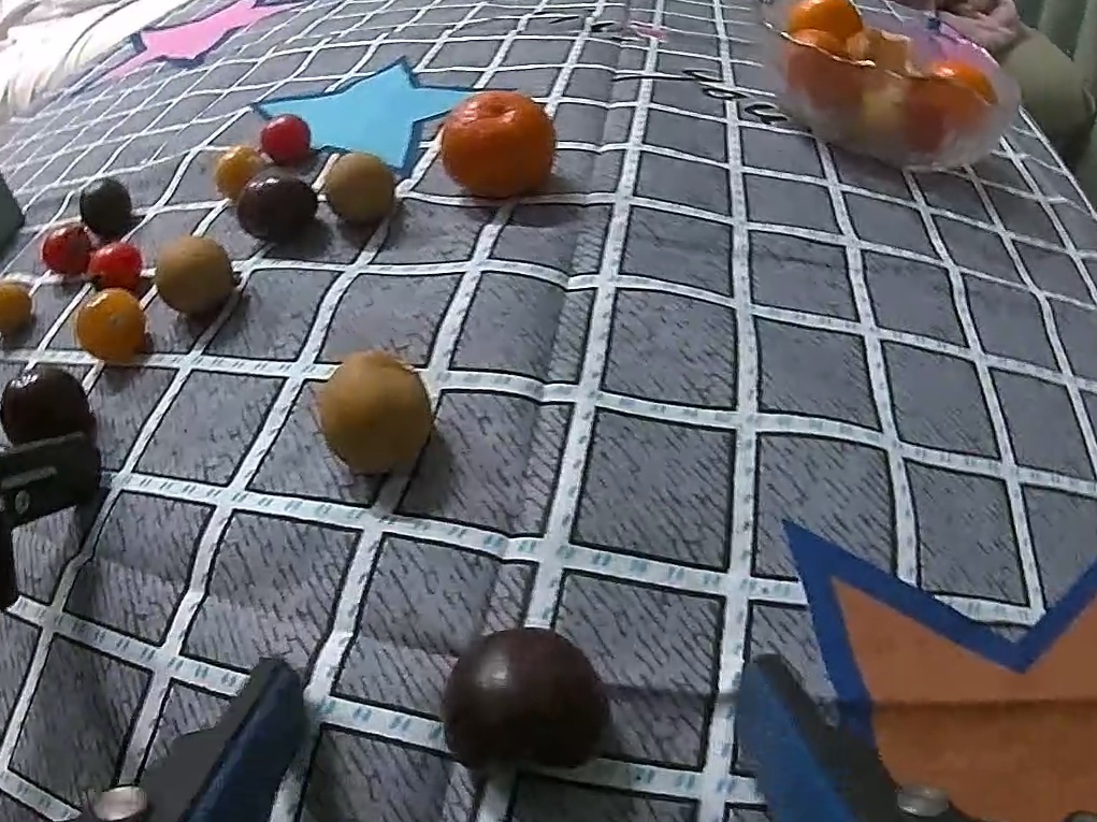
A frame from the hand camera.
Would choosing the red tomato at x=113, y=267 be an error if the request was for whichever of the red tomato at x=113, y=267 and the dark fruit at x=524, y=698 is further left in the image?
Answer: No.
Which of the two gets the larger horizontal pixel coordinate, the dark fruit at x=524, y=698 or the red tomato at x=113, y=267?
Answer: The dark fruit.
